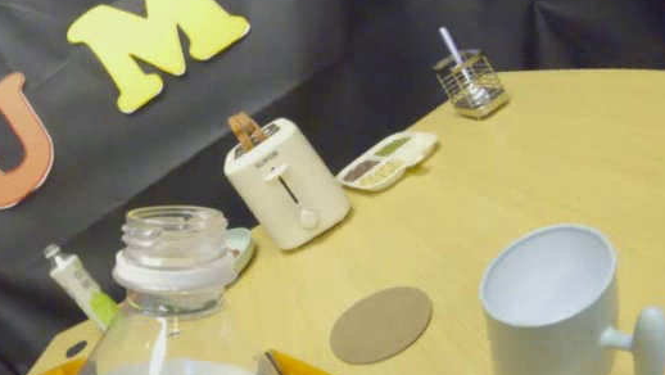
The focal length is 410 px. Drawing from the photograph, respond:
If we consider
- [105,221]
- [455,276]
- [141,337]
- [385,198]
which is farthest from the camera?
[105,221]

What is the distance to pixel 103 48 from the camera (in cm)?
72.8

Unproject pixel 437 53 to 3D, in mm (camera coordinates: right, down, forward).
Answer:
(264, -340, 888)

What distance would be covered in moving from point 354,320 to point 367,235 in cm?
18.5

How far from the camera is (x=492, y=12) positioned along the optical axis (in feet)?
2.966

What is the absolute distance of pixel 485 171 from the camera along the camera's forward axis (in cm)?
53.7

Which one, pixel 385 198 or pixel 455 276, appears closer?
pixel 455 276

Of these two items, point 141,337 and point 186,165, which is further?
point 186,165

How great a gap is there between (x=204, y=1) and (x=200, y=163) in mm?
399

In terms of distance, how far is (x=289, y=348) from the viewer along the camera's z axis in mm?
378

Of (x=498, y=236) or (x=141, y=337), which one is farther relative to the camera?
(x=498, y=236)

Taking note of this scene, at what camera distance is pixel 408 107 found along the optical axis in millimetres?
889

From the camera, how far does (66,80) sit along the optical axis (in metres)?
0.715

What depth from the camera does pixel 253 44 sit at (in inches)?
31.31

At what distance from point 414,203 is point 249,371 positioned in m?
0.488

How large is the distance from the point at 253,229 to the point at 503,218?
53.5cm

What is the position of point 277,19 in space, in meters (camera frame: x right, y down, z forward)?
(-0.088, -0.396, 0.793)

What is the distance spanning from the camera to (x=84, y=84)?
72.7cm

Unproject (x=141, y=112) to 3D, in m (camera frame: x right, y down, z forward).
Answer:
(-0.379, -0.180, 0.766)

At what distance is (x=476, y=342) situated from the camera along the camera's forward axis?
27.9cm

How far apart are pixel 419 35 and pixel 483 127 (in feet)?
1.071

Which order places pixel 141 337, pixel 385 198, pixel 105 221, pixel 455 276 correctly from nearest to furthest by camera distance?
pixel 141 337, pixel 455 276, pixel 385 198, pixel 105 221

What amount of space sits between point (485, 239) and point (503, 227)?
0.95 inches
